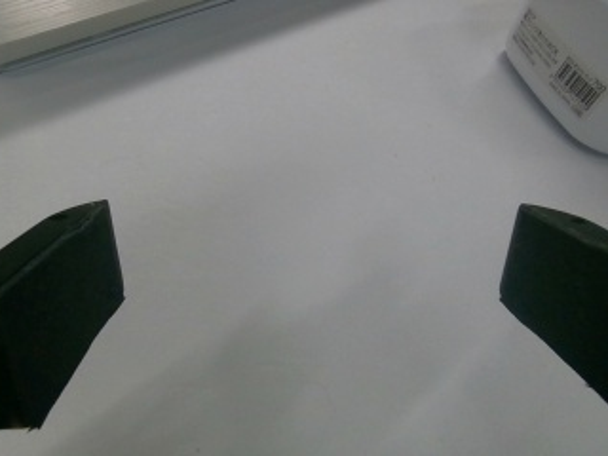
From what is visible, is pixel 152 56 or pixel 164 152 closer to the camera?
pixel 164 152

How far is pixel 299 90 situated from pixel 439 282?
4.69 inches

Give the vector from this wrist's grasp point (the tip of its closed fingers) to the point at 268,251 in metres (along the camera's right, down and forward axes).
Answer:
(-0.018, 0.007, 0.044)

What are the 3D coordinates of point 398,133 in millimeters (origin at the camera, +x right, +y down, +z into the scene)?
(45, -45, 201)

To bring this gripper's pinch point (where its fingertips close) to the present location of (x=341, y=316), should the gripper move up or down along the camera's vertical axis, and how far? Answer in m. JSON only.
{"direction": "down", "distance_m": 0.029}

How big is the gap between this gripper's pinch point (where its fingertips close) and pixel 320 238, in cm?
5.0

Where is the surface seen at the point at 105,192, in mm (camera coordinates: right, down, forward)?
(-80, -14, 162)

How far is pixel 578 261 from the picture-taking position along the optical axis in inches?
3.11

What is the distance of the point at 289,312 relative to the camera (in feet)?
0.468

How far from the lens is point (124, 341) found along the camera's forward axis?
13.0 cm

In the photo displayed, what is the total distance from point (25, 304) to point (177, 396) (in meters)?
0.073

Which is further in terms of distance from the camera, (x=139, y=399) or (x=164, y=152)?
(x=164, y=152)

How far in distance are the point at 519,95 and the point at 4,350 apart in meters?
0.251

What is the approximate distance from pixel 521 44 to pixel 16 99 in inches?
10.27

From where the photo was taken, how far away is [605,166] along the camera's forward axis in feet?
0.672

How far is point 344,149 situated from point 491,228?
0.234 ft

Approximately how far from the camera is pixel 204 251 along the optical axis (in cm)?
15.2

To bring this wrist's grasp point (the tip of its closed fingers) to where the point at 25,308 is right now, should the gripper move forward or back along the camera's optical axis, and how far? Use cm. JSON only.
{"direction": "back", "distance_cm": 5.0}

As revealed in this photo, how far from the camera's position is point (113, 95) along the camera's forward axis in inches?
7.69

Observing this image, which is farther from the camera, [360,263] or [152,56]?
[152,56]

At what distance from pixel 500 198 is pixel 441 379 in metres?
0.089

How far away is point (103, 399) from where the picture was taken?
12.0cm

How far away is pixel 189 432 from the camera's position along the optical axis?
0.118 m

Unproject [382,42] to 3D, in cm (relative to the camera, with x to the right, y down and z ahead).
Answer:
(4.6, -10.9, 24.5)

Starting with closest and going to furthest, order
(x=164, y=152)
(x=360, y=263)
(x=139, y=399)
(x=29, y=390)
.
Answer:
(x=29, y=390) → (x=139, y=399) → (x=360, y=263) → (x=164, y=152)

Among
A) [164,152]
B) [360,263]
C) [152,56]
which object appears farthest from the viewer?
[152,56]

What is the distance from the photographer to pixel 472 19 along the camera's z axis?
0.269 metres
